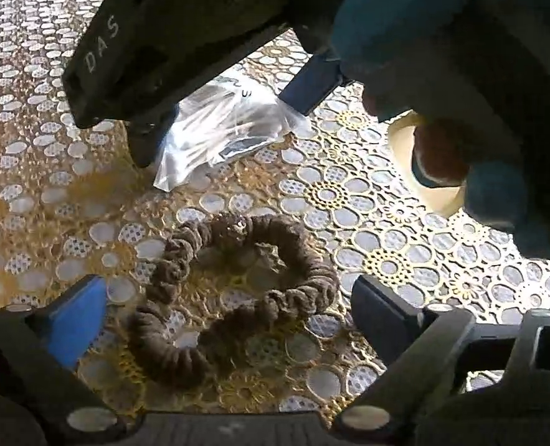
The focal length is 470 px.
[INFO] sensor-to-spot at (x=471, y=106) distance: 9 centimetres
[INFO] sensor-to-spot at (x=334, y=402) distance: 14 centimetres
[INFO] sensor-to-spot at (x=211, y=316) distance: 16 centimetres
